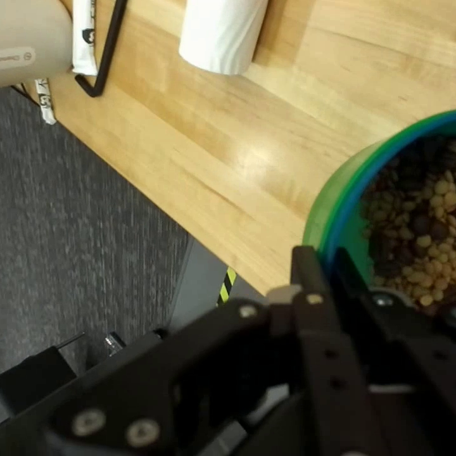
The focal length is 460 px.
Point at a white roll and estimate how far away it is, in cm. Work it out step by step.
Pixel: (223, 21)
Edge pixels: (183, 25), (257, 39)
Size in pixels = sqrt((257 - 183)**2 + (39 - 25)**2) = 75 px
True size ~ 5.1 cm
Depth = focal length * true size / size in pixels = 460 * 5.1 / 75 = 31.3 cm
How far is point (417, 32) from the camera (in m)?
0.266
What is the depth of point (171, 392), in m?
0.091
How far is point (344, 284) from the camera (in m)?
0.142
